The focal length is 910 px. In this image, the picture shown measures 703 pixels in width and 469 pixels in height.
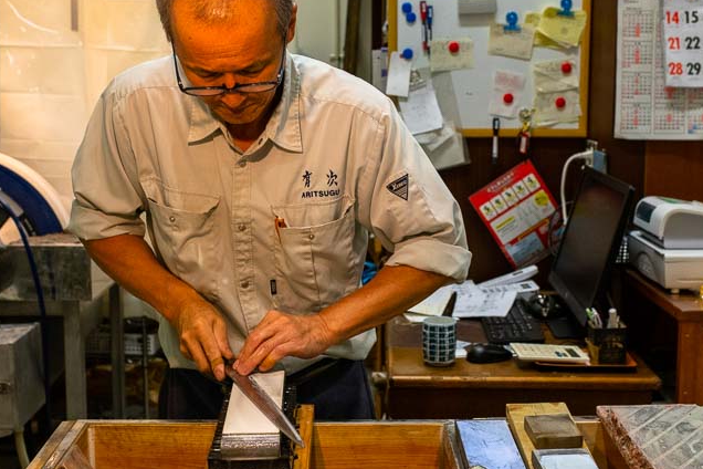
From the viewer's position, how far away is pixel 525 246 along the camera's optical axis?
3127mm

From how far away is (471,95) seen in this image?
3.09 metres

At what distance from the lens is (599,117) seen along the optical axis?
303 cm

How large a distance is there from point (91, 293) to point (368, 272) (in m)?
0.97

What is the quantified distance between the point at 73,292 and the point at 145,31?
3.26ft

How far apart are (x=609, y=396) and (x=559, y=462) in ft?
3.89

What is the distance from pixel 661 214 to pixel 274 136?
4.57ft

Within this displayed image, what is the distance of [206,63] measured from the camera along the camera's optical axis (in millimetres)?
1365

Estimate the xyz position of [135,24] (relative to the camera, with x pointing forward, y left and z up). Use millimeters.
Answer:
(3205, 754, 732)

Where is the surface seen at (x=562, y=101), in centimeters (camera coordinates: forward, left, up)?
(306, -71, 45)

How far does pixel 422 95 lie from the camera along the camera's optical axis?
122 inches

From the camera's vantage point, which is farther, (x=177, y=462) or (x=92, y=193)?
(x=92, y=193)

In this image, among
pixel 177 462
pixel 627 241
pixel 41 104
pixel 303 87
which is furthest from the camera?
pixel 41 104

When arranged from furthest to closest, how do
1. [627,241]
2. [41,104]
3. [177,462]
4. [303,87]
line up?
[41,104] → [627,241] → [303,87] → [177,462]

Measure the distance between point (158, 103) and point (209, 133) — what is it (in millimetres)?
115

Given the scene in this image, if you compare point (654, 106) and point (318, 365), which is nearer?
point (318, 365)

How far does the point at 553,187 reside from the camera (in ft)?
10.2

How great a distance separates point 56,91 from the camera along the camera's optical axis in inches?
129

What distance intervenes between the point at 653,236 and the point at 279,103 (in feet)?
4.78

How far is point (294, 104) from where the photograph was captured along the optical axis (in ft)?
5.20

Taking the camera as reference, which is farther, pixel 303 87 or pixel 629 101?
pixel 629 101

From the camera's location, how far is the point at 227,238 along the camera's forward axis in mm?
1644

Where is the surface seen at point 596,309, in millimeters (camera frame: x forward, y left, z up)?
(2400, -650, -198)
